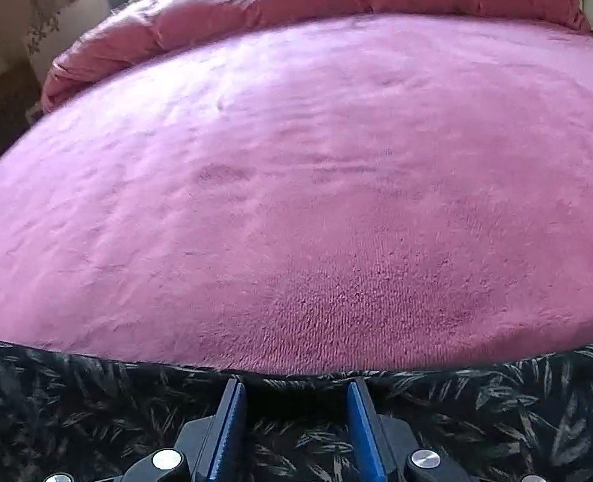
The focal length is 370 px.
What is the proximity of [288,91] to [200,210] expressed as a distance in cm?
20.5

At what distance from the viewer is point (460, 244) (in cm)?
15.8

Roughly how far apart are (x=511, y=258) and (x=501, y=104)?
20.4 centimetres

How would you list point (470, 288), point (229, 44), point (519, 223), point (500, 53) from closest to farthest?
point (470, 288)
point (519, 223)
point (500, 53)
point (229, 44)

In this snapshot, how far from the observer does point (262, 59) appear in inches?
20.34

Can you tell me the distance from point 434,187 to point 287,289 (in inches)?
4.00

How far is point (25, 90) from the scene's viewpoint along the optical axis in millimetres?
1499

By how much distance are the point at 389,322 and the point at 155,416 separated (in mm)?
92

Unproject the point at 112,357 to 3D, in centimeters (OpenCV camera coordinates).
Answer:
(-8.2, 4.9, 14.3)

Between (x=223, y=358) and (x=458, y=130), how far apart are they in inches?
8.67

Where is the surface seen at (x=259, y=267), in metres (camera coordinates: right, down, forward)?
(-0.017, 0.012, 0.169)

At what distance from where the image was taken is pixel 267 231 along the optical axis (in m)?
0.187

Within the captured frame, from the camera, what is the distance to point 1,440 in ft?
0.346

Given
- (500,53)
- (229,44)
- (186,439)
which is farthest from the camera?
(229,44)

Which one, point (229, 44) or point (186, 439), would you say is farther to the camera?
point (229, 44)

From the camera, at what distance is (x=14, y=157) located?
0.543 m

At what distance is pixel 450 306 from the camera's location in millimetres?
134

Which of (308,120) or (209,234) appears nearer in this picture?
(209,234)

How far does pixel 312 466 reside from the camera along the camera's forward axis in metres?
0.096

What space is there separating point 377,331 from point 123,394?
97 millimetres

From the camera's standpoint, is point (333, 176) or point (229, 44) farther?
point (229, 44)

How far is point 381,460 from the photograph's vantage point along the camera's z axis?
6.9cm

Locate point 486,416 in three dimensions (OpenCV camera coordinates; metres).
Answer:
(0.058, 0.051, 0.093)
